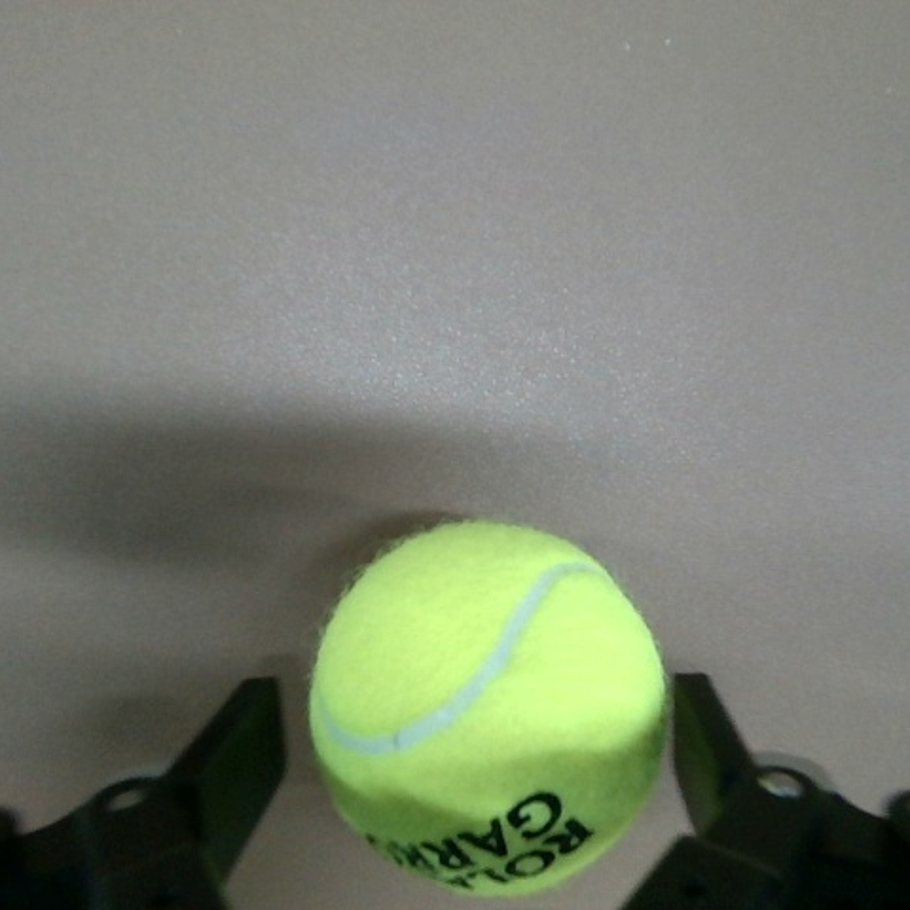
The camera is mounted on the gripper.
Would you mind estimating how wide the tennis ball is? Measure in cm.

7

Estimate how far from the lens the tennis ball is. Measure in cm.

12

